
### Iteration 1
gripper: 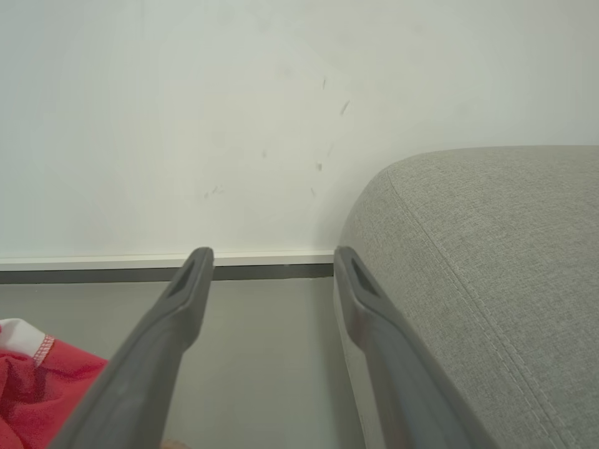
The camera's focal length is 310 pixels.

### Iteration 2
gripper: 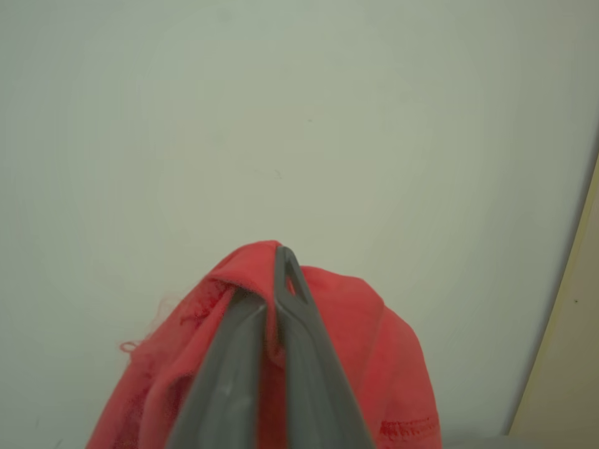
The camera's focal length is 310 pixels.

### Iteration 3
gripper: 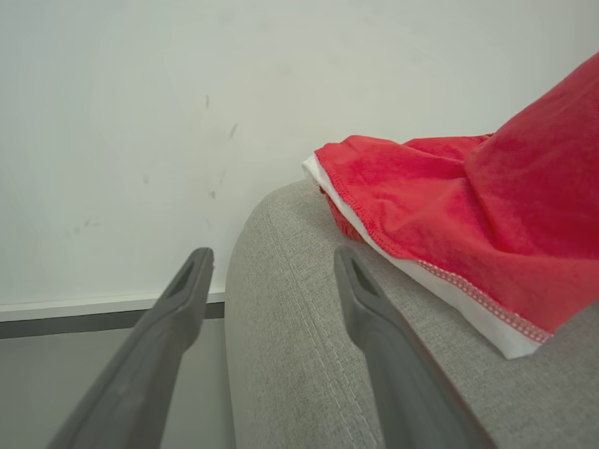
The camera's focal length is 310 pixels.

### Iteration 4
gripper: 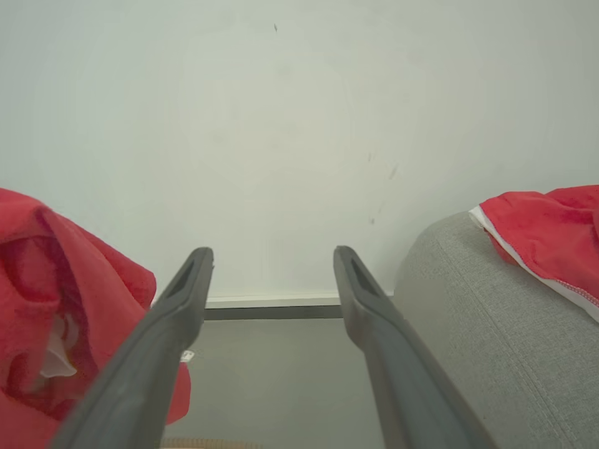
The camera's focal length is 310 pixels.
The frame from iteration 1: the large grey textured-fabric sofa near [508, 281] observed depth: 19 cm.
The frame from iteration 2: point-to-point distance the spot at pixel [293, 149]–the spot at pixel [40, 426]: 58 cm.
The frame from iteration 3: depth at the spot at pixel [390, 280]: 17 cm.
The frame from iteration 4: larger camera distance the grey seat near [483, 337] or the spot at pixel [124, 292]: The grey seat near [483, 337].
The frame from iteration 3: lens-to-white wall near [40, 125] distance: 34 cm.
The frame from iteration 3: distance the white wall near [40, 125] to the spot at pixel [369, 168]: 39 cm.
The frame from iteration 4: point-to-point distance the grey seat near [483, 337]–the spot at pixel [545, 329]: 5 cm.
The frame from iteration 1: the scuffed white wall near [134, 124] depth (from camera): 44 cm.
